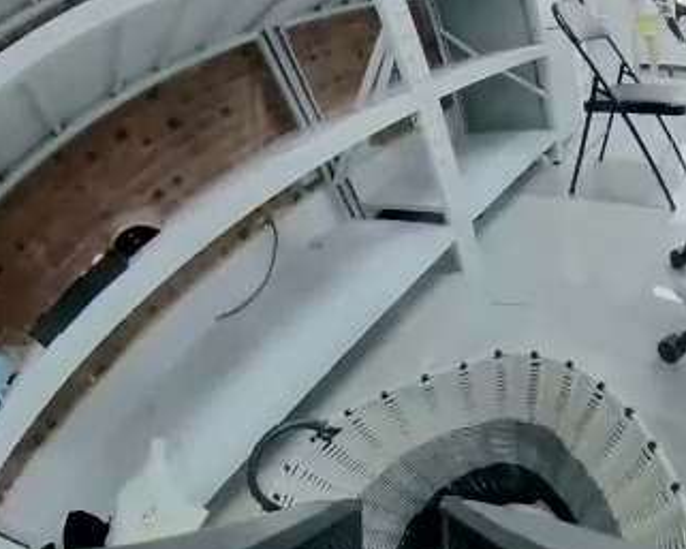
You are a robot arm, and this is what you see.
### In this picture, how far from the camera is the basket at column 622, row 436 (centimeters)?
19.0

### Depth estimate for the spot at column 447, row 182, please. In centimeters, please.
94.8

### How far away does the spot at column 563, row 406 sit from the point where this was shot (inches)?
10.8

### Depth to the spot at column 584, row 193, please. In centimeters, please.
115.2

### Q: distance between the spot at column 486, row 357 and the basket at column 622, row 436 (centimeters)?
15.5

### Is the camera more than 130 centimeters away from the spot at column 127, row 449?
No

